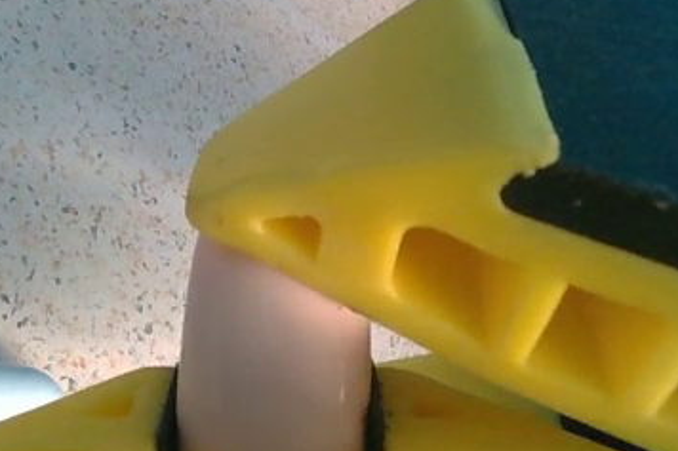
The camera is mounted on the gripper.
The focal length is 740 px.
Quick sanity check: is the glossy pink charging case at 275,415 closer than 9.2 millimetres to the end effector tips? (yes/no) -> no
